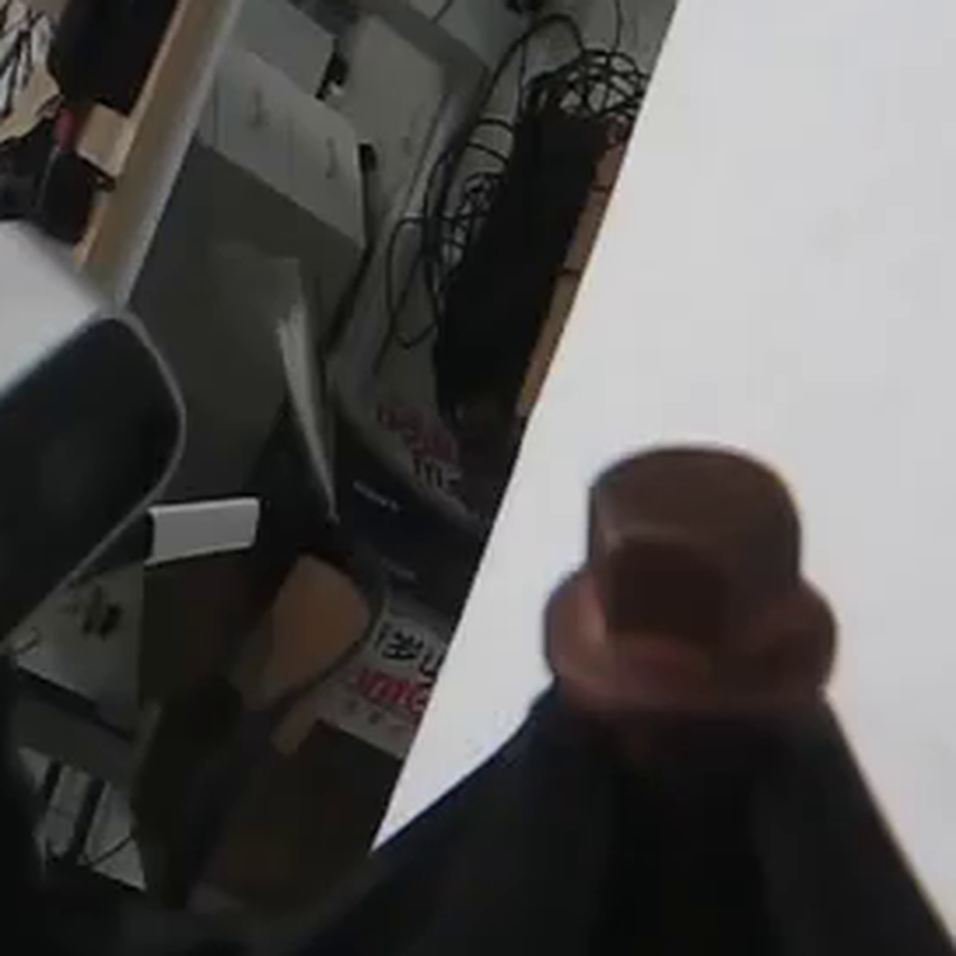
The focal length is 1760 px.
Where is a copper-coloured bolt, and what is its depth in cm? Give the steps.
Pixel: (695, 618)
Edge pixels: (691, 449), (691, 716)
Apparent span = 716 − 449 = 267 px
Real span ≈ 1.8 cm
Depth = focal length × real span / apparent span = 1760 × 1.8 / 267 = 11.9 cm
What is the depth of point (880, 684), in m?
0.503
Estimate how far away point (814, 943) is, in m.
0.093
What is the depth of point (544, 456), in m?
0.700
